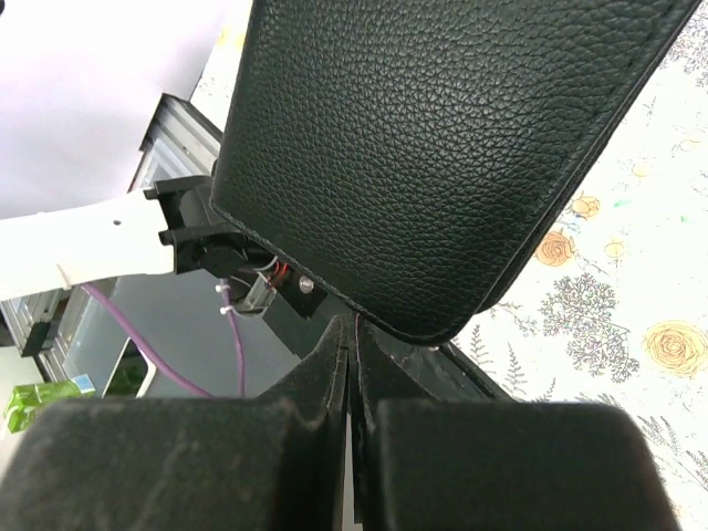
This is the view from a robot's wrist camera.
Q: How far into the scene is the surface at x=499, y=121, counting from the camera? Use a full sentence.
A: Along the camera's viewing axis, the surface at x=499, y=121 is 104 mm out.
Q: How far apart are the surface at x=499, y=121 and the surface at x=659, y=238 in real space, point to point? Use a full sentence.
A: The estimated distance from the surface at x=659, y=238 to the surface at x=499, y=121 is 270 mm.
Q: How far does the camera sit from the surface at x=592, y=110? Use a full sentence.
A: The camera's distance to the surface at x=592, y=110 comes out to 96 mm.
